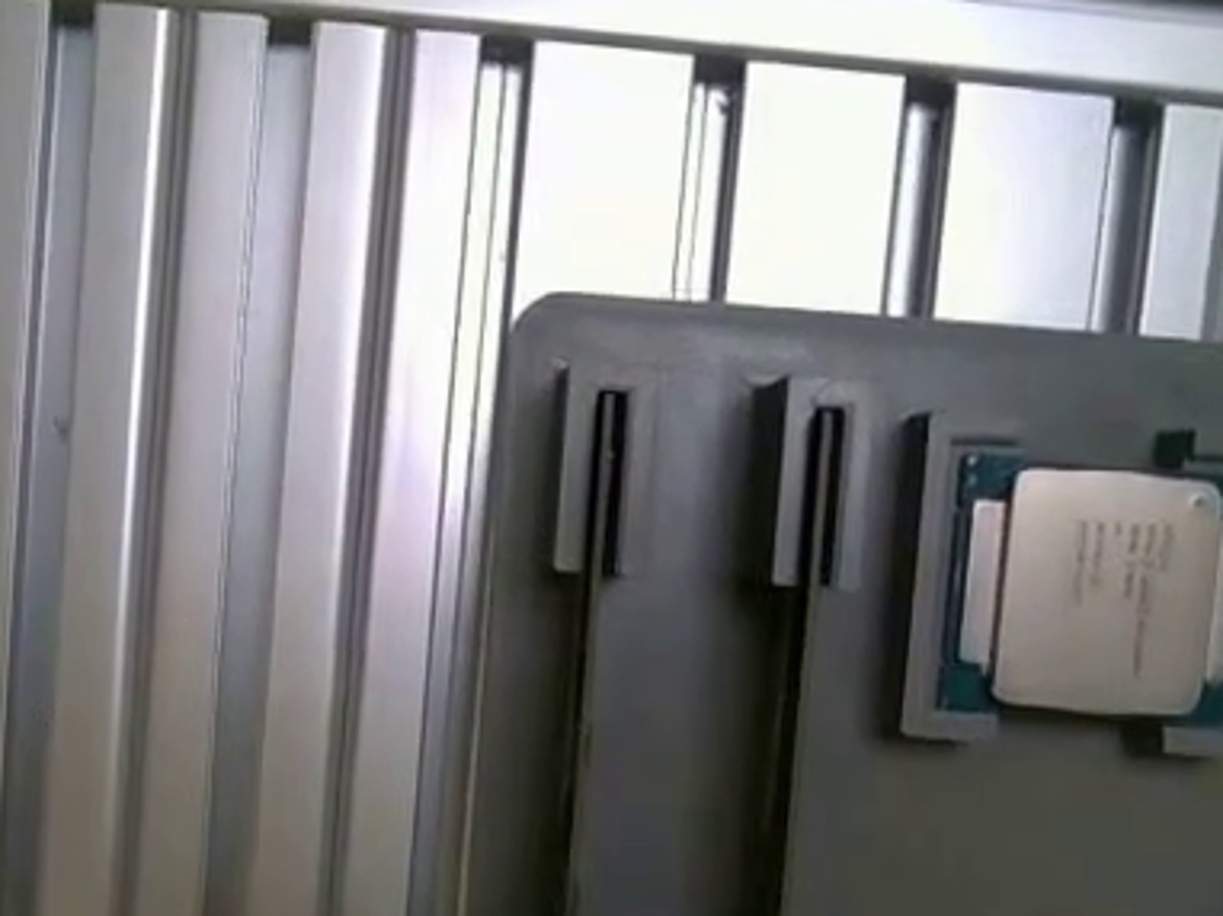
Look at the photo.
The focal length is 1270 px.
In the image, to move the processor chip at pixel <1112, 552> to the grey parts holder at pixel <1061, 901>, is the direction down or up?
Down

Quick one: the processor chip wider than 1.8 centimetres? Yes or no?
Yes

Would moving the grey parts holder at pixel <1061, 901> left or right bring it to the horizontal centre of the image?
Left

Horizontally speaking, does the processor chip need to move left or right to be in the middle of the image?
Left

